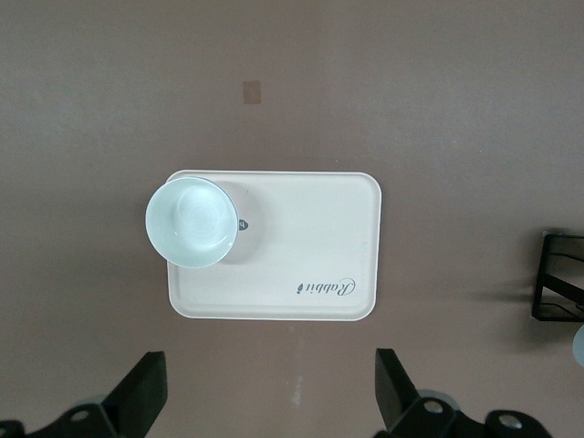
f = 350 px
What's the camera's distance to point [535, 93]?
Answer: 0.476 m
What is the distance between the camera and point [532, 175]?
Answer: 0.496 m
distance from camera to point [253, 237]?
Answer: 0.516 m
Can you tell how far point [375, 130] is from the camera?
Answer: 0.488 m
